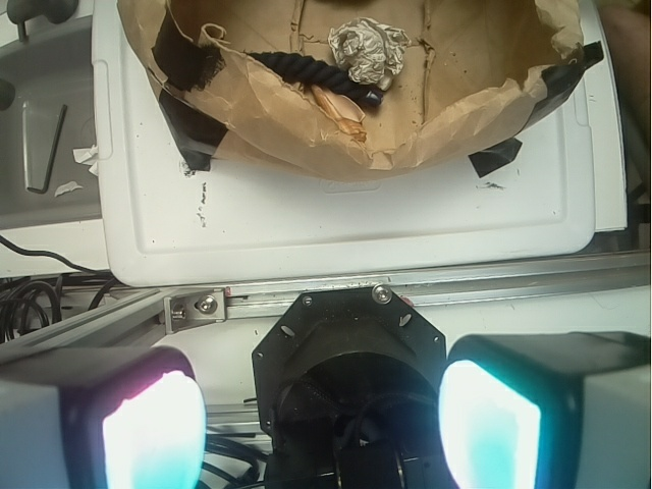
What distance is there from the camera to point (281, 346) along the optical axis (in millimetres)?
285

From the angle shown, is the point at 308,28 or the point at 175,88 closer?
the point at 175,88

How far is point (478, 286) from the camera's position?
29.4 centimetres

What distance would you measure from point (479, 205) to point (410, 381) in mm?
169

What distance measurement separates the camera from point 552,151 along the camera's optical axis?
28.2 cm

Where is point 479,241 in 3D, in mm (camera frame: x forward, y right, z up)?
(287, 147, 7)

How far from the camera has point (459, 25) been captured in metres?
0.267

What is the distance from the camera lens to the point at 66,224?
1.077 feet

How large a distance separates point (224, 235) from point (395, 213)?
150mm

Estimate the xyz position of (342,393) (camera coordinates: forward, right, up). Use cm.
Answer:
(20.4, 2.0, -8.8)

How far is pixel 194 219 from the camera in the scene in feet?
0.972

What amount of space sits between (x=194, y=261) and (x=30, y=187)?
0.279 metres

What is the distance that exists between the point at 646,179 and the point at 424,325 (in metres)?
0.259

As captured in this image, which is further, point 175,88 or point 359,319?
point 359,319

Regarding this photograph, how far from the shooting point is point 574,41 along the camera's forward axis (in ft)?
0.495

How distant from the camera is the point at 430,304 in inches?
11.61

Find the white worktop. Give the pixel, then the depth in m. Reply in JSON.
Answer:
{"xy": [336, 228], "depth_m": 0.292}
